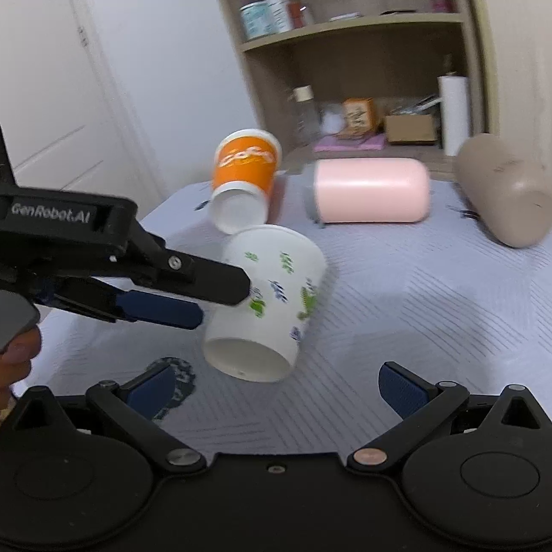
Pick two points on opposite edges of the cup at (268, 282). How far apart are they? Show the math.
Actual size ≈ 9.5 cm
Opposite edges: (240, 378), (284, 228)
Size in the image = √((284 - 240)² + (378 - 228)²) = 156 px
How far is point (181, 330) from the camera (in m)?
0.249
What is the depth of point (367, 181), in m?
0.256
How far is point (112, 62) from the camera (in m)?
1.009
